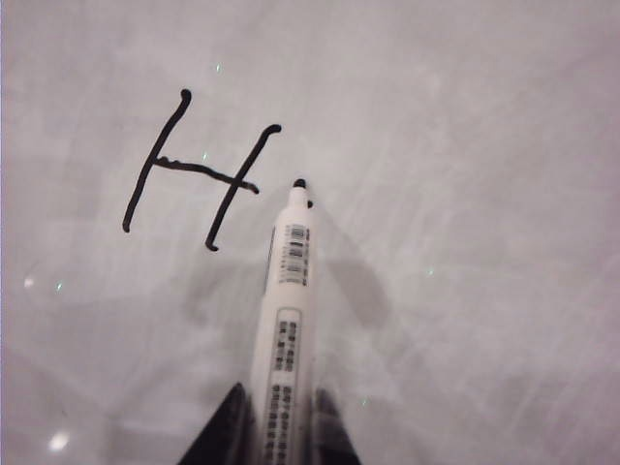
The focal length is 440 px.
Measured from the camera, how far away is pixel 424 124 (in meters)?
0.152

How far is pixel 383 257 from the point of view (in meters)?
0.168

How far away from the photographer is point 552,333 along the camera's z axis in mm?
166

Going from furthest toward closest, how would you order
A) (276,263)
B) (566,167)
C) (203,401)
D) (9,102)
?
(203,401) → (9,102) → (566,167) → (276,263)

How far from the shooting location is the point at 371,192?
0.530 ft

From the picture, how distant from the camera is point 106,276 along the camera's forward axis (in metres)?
0.190

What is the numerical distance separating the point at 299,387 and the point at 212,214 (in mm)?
97

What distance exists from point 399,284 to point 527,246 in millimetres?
47

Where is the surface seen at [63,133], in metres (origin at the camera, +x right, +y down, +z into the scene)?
(-0.099, -0.038, 0.174)

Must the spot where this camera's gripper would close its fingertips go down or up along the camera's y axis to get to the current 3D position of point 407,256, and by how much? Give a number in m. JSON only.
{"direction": "up", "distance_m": 0.028}

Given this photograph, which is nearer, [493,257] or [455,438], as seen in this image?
[493,257]

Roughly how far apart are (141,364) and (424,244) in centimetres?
13.7

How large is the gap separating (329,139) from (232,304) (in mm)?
80

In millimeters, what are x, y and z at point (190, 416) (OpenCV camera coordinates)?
(-58, 86, 206)

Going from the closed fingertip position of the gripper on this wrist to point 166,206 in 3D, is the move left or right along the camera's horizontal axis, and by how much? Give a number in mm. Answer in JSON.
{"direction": "left", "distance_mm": 51}

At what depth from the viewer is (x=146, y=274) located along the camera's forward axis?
0.187 m

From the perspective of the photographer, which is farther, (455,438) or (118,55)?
(455,438)

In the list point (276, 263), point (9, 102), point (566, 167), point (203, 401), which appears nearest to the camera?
point (276, 263)

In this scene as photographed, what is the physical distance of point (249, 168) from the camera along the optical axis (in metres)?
0.166

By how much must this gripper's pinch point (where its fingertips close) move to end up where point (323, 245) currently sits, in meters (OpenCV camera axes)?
(0.012, -0.032, 0.075)

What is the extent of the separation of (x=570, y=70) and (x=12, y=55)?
19.9 cm

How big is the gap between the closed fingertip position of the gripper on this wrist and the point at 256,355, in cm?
1.2

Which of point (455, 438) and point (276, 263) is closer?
point (276, 263)

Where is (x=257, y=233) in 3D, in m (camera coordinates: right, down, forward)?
(-0.023, 0.001, 0.173)

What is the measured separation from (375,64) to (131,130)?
0.309ft

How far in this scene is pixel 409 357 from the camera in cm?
17.9

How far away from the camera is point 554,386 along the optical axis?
0.172 meters
